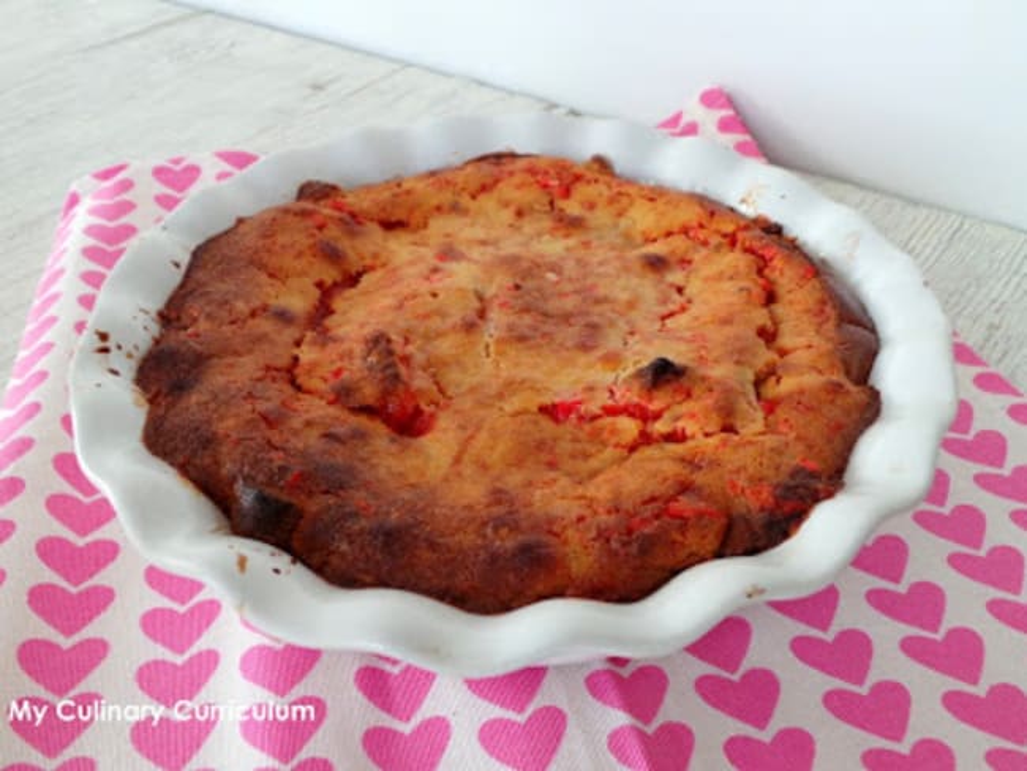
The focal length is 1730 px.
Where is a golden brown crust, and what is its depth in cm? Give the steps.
Location: (511, 381)
Edge pixels: (138, 375), (871, 387)
Size in pixels = √((871 − 138)² + (387 − 375)²) = 733 px
True size ≈ 24.0 cm
Distance = focal length × true size / size in pixels = 1730 × 24.0 / 733 = 56.6 cm
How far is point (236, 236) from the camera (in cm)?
63.3
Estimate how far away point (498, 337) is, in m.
0.59
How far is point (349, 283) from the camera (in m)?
0.63
